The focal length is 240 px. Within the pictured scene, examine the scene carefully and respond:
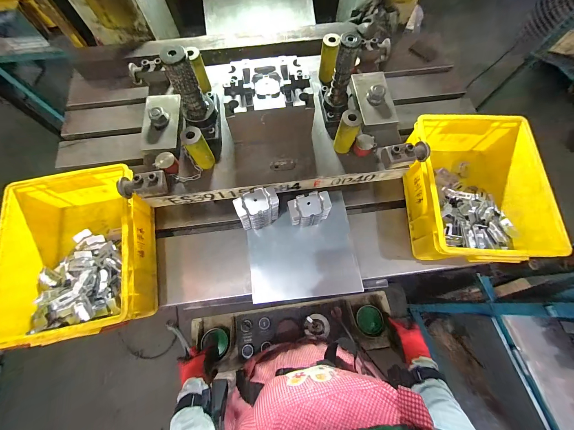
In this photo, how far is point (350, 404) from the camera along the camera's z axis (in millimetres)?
259

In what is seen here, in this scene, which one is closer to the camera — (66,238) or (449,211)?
(449,211)

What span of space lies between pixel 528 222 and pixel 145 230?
0.901 m

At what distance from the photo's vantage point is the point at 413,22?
160.6 centimetres

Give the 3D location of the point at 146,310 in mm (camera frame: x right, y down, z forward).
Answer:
(-316, 217, 550)

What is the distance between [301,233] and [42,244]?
0.620 m

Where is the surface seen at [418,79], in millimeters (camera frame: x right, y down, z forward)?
(479, -497, 891)

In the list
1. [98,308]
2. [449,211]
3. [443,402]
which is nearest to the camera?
[443,402]

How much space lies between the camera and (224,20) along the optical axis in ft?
3.337

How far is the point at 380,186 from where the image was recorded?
2.204ft

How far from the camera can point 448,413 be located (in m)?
0.417

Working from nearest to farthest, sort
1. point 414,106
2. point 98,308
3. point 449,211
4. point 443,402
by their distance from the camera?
point 443,402 → point 98,308 → point 449,211 → point 414,106

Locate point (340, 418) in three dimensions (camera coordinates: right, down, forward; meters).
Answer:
(0.054, 0.206, 0.246)

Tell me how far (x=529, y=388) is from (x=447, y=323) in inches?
26.45

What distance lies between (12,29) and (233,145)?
1.168m

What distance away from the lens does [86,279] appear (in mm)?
517

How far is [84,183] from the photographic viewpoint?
582 mm

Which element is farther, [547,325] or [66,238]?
[547,325]

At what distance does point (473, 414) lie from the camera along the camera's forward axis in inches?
42.90

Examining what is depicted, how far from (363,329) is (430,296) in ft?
3.571

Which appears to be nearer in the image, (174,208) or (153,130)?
(153,130)

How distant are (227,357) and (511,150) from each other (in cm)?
91.8

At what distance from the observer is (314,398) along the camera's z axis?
0.269m
